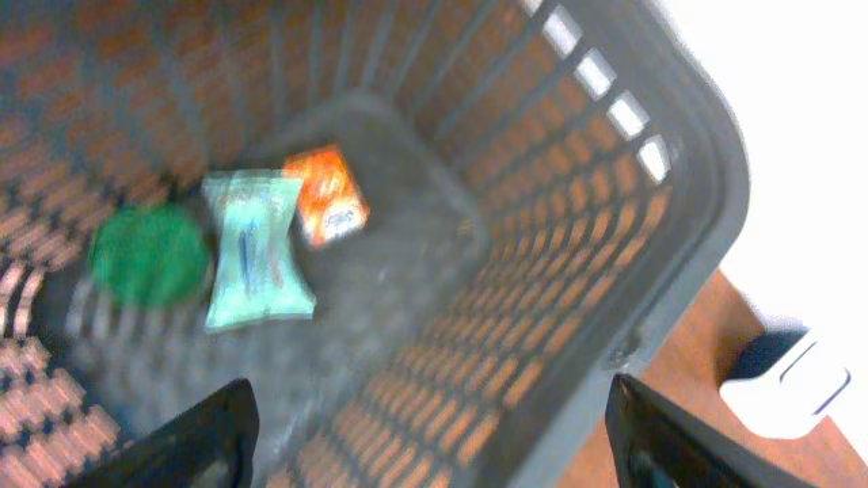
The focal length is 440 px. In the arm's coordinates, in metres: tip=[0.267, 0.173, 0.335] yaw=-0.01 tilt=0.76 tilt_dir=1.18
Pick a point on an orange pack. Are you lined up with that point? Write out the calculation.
Orange pack: at (332, 208)
Where the gripper would land, going straight down: (310, 363)
Gap right in the picture ≈ 0.009 m
Gap up in the picture ≈ 0.141 m
Picture right, in the arm's axes = (cos(yaw), sin(yaw)) = (cos(-0.01), sin(-0.01)) = (1.000, -0.010)
Picture up, in the arm's axes = (-sin(yaw), cos(yaw)) = (0.010, 1.000)
Move = gap right · picture right + gap up · picture up = 0.009 · (1.000, -0.010) + 0.141 · (0.010, 1.000) = (0.010, 0.141) m
New position = tip + move = (0.267, 0.173) + (0.010, 0.141) = (0.277, 0.314) m
Length of the move = √(0.010² + 0.141²) = 0.141 m
Lined up (within 0.02 m)? 0.141 ≥ 0.02, so no
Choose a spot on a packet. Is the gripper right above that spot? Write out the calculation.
Packet: at (261, 286)
Where the gripper would land, going straight down: (310, 363)
Gap right in the picture ≈ -0.048 m
Gap up in the picture ≈ 0.065 m
Picture right, in the arm's axes = (cos(yaw), sin(yaw)) = (cos(-0.01), sin(-0.01)) = (1.000, -0.010)
Picture up, in the arm's axes = (-sin(yaw), cos(yaw)) = (0.010, 1.000)
Move = gap right · picture right + gap up · picture up = -0.048 · (1.000, -0.010) + 0.065 · (0.010, 1.000) = (-0.047, 0.065) m
New position = tip + move = (0.267, 0.173) + (-0.047, 0.065) = (0.220, 0.238) m
Length of the move = √((-0.047)² + 0.065²) = 0.080 m
Lined up (within 0.02 m)? 0.080 ≥ 0.02, so no
